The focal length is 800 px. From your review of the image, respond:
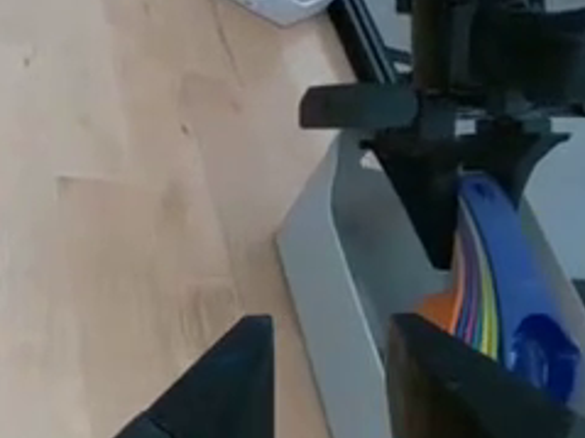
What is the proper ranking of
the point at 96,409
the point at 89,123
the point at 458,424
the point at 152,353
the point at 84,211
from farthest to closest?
1. the point at 89,123
2. the point at 84,211
3. the point at 152,353
4. the point at 96,409
5. the point at 458,424

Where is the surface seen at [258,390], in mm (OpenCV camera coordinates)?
(-4, 18, 82)

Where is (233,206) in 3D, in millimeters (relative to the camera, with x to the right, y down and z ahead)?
(-35, -7, 458)

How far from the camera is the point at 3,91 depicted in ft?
1.37

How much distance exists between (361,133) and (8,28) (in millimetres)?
211

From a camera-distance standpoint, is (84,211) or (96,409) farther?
(84,211)

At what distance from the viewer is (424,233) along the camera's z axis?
0.43 metres

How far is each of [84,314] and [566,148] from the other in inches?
100.94

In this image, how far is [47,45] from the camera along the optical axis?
0.46m

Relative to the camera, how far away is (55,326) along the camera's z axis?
353 millimetres

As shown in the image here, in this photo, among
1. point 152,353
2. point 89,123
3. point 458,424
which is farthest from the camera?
point 89,123

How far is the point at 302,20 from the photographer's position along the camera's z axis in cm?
61.5

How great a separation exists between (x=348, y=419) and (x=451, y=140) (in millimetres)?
147

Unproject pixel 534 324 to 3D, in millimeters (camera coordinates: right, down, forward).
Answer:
(120, 52, 402)

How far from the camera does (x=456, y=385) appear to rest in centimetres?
8.3

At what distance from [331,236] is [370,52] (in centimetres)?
24.8

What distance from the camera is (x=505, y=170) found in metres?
0.44

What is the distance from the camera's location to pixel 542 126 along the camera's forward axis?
429mm

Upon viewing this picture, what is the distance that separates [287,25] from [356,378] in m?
0.31

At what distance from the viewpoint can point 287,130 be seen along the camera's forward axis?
525mm

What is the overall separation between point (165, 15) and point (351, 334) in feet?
0.87

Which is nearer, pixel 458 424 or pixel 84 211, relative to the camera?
pixel 458 424

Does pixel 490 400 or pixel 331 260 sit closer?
pixel 490 400
